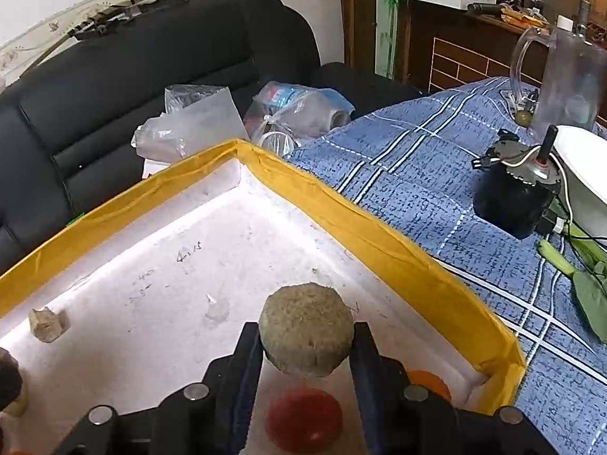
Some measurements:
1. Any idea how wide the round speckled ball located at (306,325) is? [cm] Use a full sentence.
The round speckled ball located at (306,325) measures 3.1 centimeters across.
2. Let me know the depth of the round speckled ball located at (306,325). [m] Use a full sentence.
The round speckled ball located at (306,325) is at a depth of 0.101 meters.
